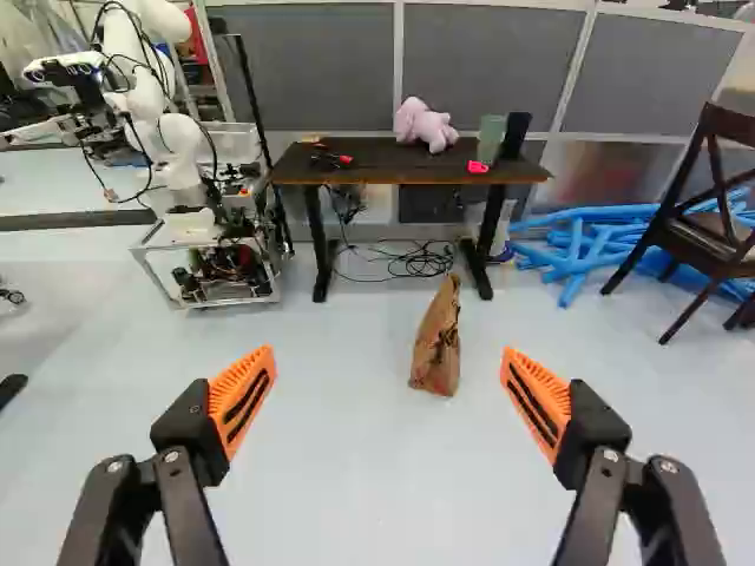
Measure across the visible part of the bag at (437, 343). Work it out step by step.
True span ≈ 44.8 cm
Edges: (433, 393), (443, 280)
Span in the image = sqrt((443 - 433)^2 + (393 - 280)^2) = 113 px
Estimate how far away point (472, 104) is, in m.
1.45
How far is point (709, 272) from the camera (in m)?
1.08
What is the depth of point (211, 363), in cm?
119.6
